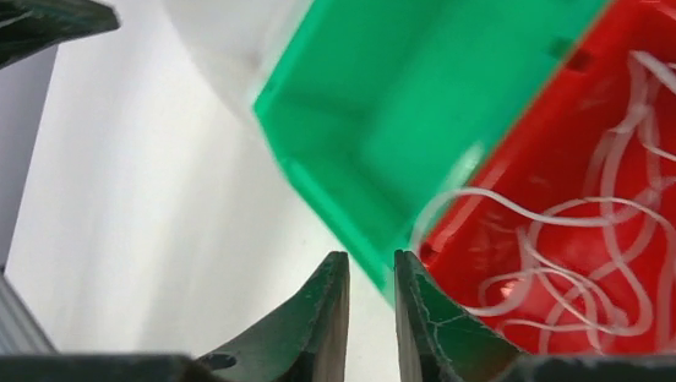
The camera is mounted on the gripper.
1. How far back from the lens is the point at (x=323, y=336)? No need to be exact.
Approximately 9 centimetres.
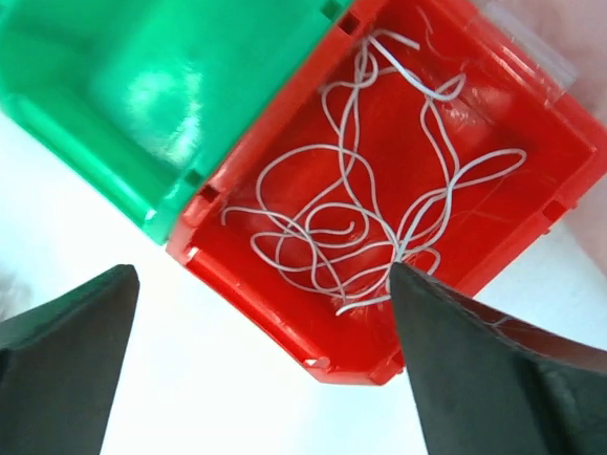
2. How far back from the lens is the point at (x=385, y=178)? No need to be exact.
Approximately 26 centimetres.
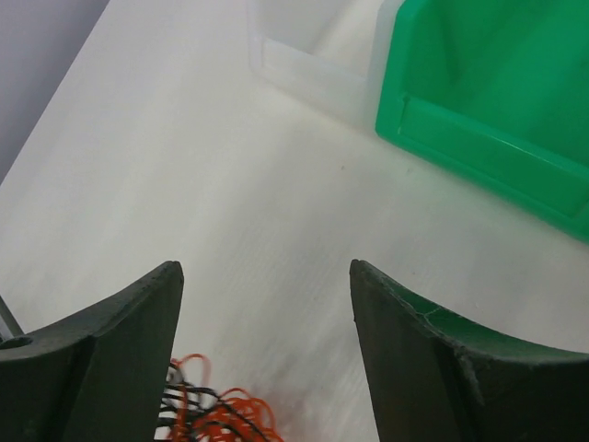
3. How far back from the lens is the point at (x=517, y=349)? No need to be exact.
Approximately 7 centimetres.
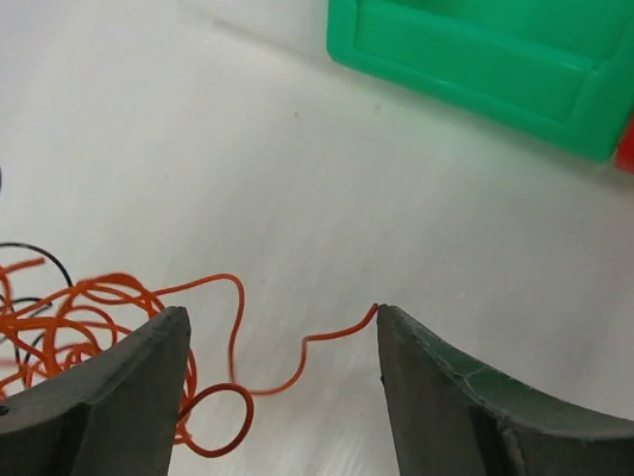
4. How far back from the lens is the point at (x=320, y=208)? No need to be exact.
Approximately 24 centimetres.
